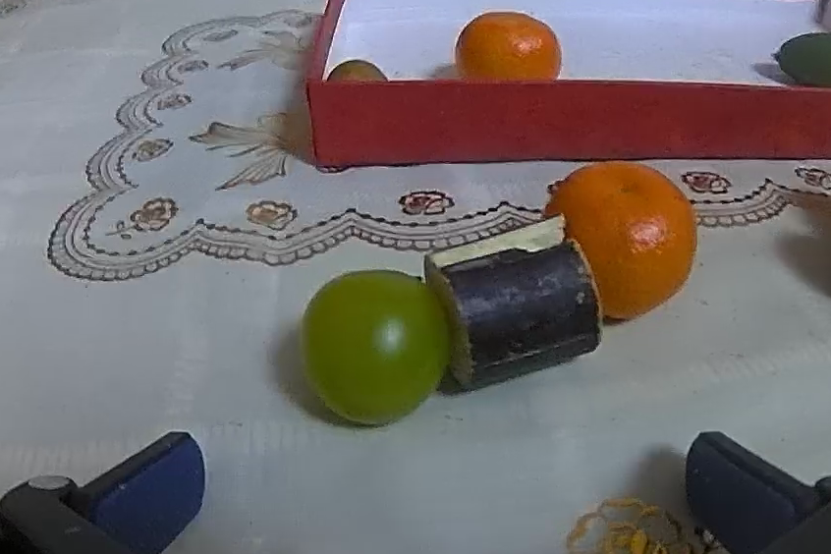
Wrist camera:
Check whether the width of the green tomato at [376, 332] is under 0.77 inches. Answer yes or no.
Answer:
No
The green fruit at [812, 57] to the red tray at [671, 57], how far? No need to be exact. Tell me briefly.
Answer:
Around 3 inches, point to point.
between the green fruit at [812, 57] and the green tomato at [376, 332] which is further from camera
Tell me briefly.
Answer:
The green fruit, by depth.
